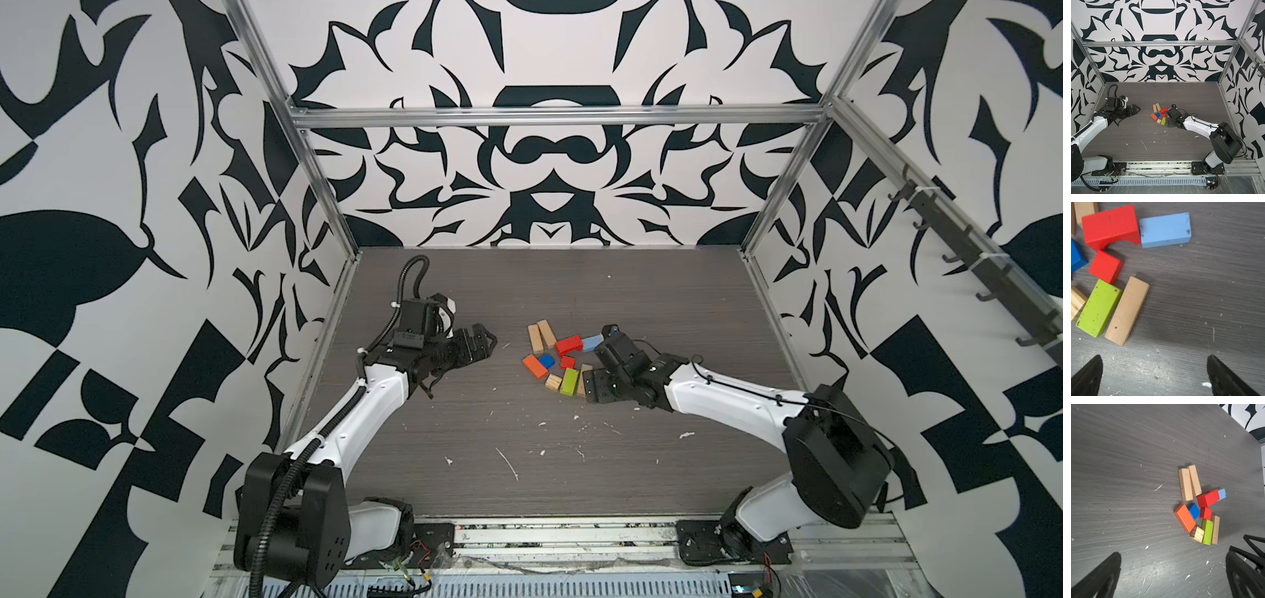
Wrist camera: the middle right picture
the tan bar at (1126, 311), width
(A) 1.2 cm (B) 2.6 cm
(B) 2.6 cm
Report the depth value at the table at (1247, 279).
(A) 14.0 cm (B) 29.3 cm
(A) 14.0 cm
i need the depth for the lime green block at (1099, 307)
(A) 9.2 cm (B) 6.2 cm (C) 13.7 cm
(C) 13.7 cm
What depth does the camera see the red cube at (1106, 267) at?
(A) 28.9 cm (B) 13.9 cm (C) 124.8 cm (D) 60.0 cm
(B) 13.9 cm
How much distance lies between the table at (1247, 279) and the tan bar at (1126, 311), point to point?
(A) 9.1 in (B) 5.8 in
(B) 5.8 in
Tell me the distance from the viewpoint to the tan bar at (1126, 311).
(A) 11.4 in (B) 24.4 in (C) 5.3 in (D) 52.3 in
(C) 5.3 in
